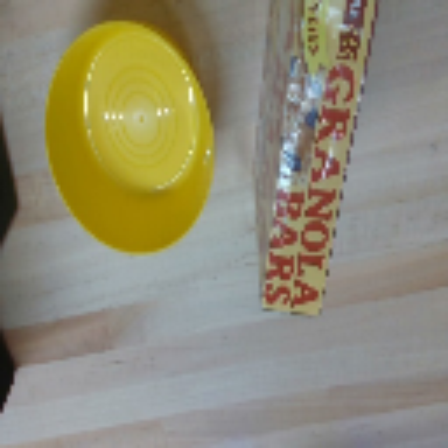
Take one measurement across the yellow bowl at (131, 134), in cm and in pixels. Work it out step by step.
True size ~ 11.7 cm
Edges: (47, 136), (211, 136)
Size in the image = 211 - 47 = 164 px
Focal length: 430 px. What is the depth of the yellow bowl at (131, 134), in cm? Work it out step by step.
Distance from the camera = focal length * true size / size in the image = 430 * 11.7 / 164 = 30.7 cm
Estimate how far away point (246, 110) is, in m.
0.33
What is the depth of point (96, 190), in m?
0.33
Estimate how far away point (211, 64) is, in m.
0.32
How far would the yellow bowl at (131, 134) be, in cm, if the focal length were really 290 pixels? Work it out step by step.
Distance from the camera = focal length * true size / size in the image = 290 * 11.7 / 164 = 20.7 cm
